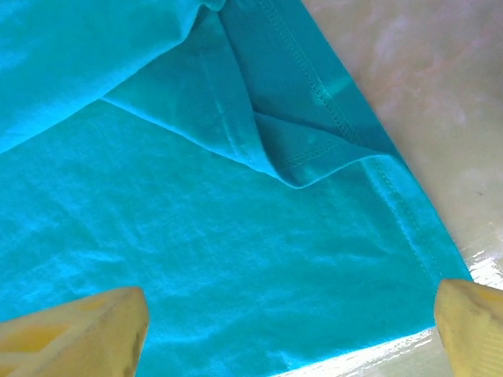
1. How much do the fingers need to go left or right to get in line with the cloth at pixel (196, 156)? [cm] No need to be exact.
5 cm left.
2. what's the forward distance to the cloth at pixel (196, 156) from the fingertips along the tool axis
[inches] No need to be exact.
4 in.
